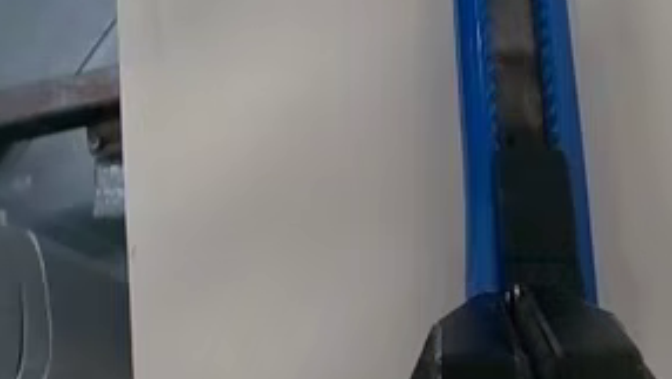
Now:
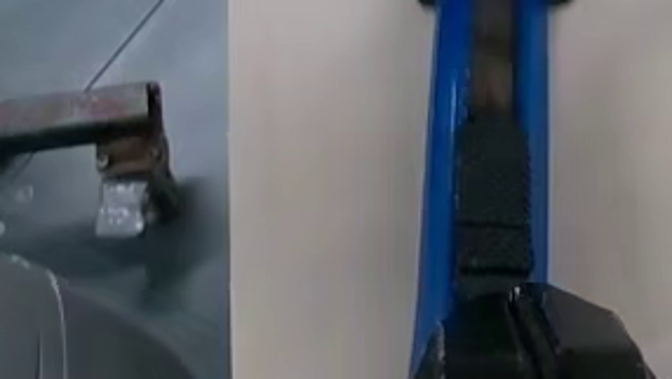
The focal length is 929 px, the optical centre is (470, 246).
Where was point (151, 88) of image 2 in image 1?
hidden
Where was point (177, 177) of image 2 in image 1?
hidden
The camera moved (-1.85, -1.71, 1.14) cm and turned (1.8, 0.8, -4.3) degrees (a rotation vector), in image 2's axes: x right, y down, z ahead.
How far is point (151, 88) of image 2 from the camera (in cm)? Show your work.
Same point in image 1: hidden, so can't triangulate
Depth: about 79.6 cm
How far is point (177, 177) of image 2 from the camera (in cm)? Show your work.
Same point in image 1: hidden, so can't triangulate
Depth: about 89.1 cm
